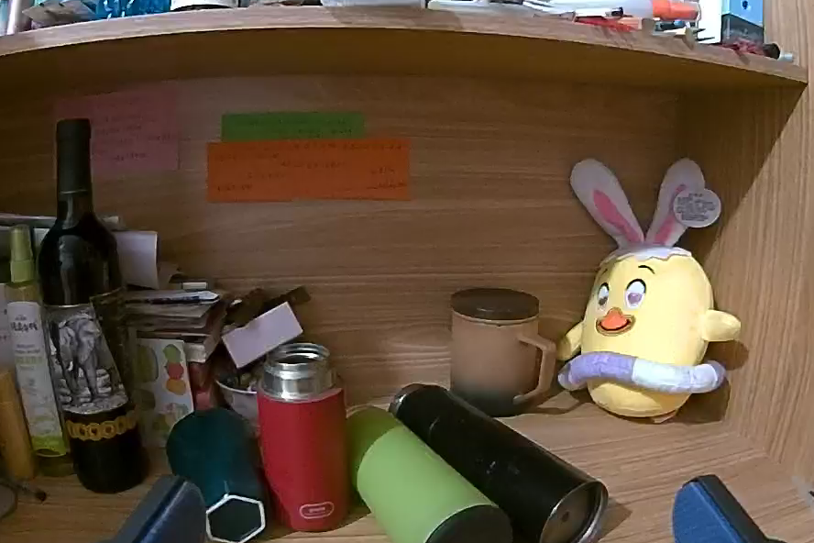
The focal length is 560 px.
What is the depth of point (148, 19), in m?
0.294
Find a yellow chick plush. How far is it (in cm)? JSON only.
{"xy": [652, 334], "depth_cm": 51.3}
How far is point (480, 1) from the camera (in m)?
0.345
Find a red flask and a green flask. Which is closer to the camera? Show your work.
Red flask: at (301, 448), depth ≈ 36.1 cm
Green flask: at (427, 504), depth ≈ 32.8 cm
Depths: 32.8 < 36.1
Closer to the camera: green flask
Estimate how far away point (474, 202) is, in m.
0.597
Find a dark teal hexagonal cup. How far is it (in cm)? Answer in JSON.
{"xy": [218, 476], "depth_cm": 35.2}
